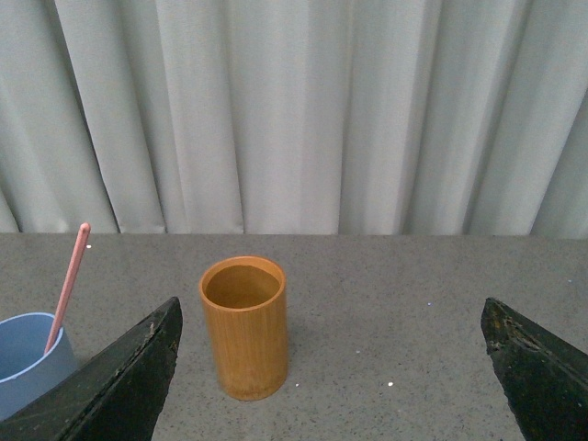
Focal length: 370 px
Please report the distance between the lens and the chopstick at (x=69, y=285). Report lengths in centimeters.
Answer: about 28.3 centimeters
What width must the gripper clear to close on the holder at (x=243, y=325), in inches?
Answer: about 3.0 inches
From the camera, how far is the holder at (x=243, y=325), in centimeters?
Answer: about 32.4 centimeters
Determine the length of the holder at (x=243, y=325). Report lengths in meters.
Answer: about 0.148 meters
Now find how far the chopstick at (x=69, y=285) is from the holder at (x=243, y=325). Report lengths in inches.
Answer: about 5.6 inches
